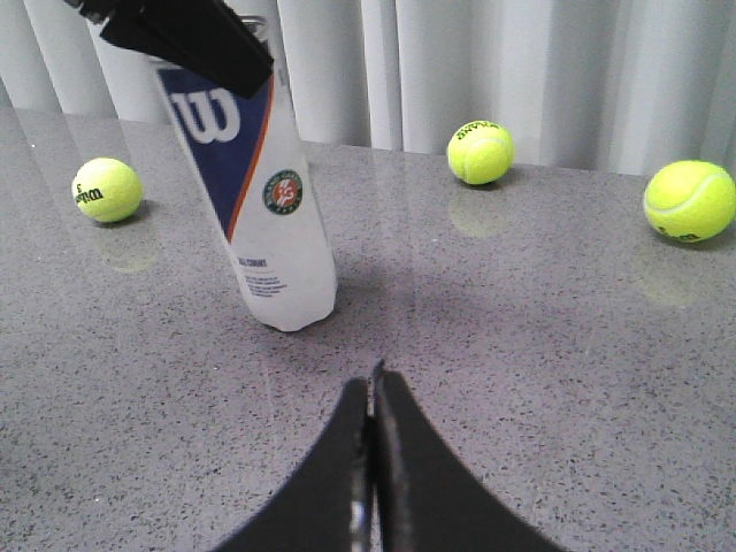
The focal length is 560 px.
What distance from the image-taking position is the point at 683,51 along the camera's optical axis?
0.54m

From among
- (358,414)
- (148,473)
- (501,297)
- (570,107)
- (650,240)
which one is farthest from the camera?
(570,107)

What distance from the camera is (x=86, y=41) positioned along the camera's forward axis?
95.1 cm

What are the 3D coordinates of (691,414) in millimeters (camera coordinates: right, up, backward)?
(188, -87, -328)

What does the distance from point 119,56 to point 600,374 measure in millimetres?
880

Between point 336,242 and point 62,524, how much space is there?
31.3 centimetres

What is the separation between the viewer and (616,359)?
0.37 metres

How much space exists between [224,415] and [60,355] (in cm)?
15.6

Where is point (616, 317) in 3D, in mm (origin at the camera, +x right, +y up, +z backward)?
(180, -39, -407)

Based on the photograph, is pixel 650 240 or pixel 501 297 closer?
pixel 501 297

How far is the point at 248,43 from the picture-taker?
285 millimetres

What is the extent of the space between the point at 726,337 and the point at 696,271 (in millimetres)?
81

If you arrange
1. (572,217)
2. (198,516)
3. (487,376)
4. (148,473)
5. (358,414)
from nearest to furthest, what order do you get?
(358,414) → (198,516) → (148,473) → (487,376) → (572,217)

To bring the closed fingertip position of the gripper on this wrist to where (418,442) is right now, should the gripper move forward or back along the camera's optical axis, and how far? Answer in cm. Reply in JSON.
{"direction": "back", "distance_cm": 3.1}

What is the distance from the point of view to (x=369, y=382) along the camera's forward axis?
1.214 feet

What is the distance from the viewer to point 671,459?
11.96 inches

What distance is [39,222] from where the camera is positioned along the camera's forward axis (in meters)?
0.63

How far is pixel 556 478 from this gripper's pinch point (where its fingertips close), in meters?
0.22

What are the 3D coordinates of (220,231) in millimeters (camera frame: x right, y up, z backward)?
(-96, 21, -378)

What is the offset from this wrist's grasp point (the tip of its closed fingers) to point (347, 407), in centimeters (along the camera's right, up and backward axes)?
(-0.6, 0.7, 1.9)

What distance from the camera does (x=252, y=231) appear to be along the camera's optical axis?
1.202ft

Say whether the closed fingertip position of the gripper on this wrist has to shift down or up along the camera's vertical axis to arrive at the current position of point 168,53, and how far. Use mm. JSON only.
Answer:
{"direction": "up", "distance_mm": 134}

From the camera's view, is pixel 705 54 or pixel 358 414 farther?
pixel 705 54

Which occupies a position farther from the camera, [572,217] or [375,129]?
[375,129]

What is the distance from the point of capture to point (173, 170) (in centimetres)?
72.9

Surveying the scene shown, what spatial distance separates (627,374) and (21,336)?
447 mm

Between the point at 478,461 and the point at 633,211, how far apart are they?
1.099 feet
